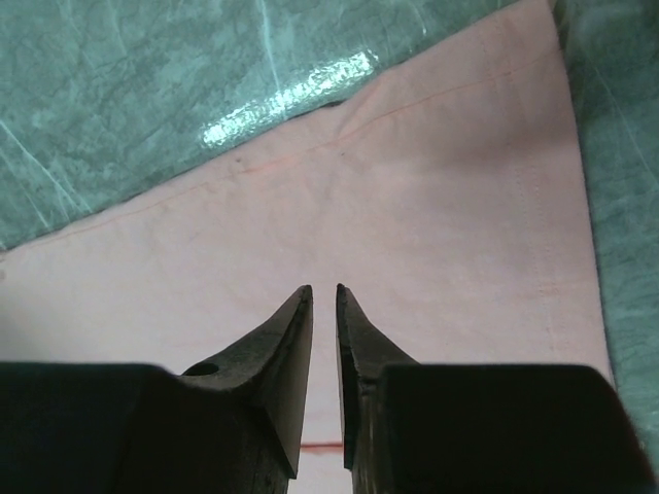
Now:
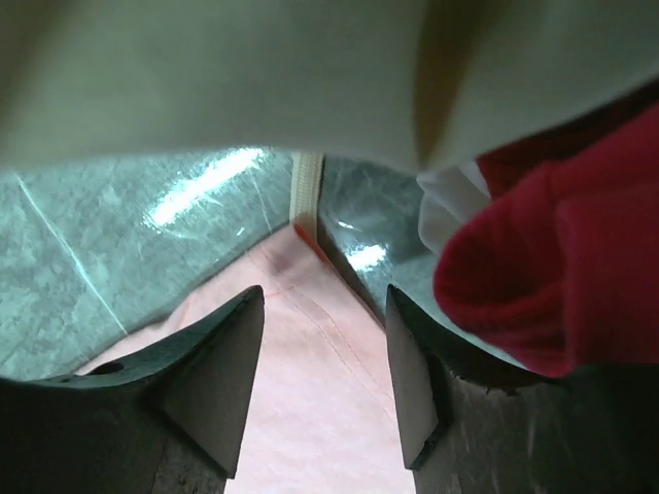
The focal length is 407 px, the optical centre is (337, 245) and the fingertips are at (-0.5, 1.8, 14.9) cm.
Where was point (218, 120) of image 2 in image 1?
out of view
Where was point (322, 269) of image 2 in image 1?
[555, 53]
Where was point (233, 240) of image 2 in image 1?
[450, 16]
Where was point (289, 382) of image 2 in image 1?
[447, 201]
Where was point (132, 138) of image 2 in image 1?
out of view
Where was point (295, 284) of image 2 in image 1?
[515, 69]
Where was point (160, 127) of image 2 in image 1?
out of view
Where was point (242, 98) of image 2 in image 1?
out of view
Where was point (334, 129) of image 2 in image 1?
out of view
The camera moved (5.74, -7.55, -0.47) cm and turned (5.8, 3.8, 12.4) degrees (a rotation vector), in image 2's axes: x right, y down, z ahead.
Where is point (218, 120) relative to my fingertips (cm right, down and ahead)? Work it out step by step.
Match in image 1: out of view, so can't triangulate
Depth ≈ 13.6 cm
Right of the camera = (x - centre x) × depth / focal length = (218 - 337) × 13.6 / 407 = -4.0 cm
Down from the camera = (y - centre y) × depth / focal length = (120 - 245) × 13.6 / 407 = -4.2 cm
From the fingertips = (right, down, depth) - fingertips = (-4.0, -4.2, 13.6) - (-0.5, 1.8, 14.9) = (-3.5, -6.0, -1.3) cm
Would closing now pinch that exact spot? no
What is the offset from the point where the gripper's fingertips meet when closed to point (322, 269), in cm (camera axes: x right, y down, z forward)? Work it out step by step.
Match in image 1: (555, 53)
Lens distortion: small
Corrected for the turn = (555, 53) rotated by (-5.8, -3.8, -12.4) degrees = (475, 70)
Shift in y = 70 - 269 = -199 px
Pixels from centre = 70 - 245 = -175 px
Depth = (focal length × move down - pixels from centre × move ahead) / shift = (407 × (-7.55) - (-175) × (-0.47)) / (-199) = (-3072.85 - 82.25) / (-199) = -3155.1 / (-199) = 15.9 cm
Right of the camera = (x - centre x) × depth / focal length = (322 - 337) × 15.9 / 407 = -0.6 cm
Down from the camera = (y - centre y) × depth / focal length = (269 - 245) × 15.9 / 407 = 0.9 cm
From the fingertips = (right, down, depth) - fingertips = (-0.6, 0.9, 15.9) - (-0.5, 1.8, 14.9) = (-0.1, -0.9, 1.0) cm
Would closing now pinch that exact spot? maybe
